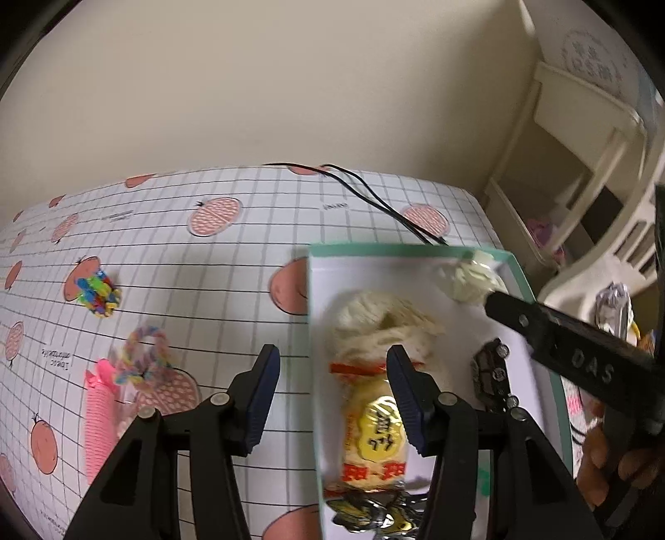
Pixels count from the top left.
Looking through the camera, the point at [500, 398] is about 0.15m away.
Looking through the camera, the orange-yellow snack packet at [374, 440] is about 0.12m away.
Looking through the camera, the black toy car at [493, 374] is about 0.16m away.
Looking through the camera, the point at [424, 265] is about 0.24m away.
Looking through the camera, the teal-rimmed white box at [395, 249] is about 0.23m away.
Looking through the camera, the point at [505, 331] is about 0.22m away.
